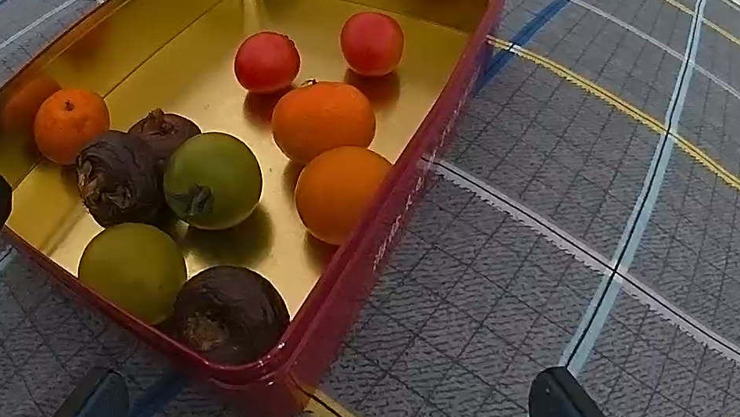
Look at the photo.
Quick one: depth of the wrinkly brown fruit at (118, 169)? Answer: 161 mm
Quick one: depth of the green fruit at (213, 179)? Answer: 162 mm
What's the grasp width for the green fruit at (213, 179)? Answer: 35 mm
Find the real distance, not the image one, between the green fruit at (213, 179) and the wrinkly brown fruit at (118, 169). Answer: 37 mm
